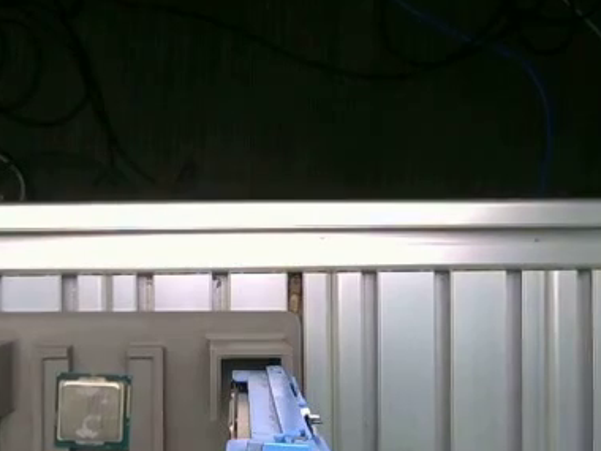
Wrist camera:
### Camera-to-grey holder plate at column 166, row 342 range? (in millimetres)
Roughly 324 mm.

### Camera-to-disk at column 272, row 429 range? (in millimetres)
Roughly 172 mm.

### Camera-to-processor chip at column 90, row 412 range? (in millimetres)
Roughly 311 mm.

